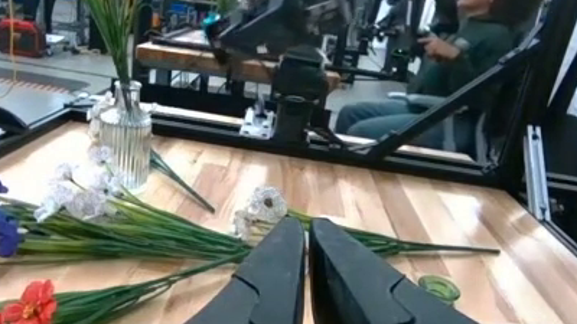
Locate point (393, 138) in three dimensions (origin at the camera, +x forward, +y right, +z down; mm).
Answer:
(773, 170, -38)

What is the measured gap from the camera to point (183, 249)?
43.8 centimetres

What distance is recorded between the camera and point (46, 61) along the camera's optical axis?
4.693 m

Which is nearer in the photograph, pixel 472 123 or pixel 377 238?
pixel 377 238

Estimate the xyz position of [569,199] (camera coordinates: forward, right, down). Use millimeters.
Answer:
(793, 465, 62)

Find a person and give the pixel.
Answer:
(481, 20)

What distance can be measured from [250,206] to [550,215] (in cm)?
45.7

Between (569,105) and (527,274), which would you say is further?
(569,105)

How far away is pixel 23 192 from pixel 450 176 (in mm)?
624

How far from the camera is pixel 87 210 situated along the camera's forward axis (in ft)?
1.409

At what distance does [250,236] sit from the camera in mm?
470

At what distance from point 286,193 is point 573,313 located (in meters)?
0.338

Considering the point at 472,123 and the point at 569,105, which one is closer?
the point at 472,123

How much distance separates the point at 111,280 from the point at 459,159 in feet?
2.143

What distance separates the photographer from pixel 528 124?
751mm

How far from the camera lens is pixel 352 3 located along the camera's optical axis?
53.8 cm

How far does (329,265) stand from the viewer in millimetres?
82

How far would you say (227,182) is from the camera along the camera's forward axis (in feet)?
2.062
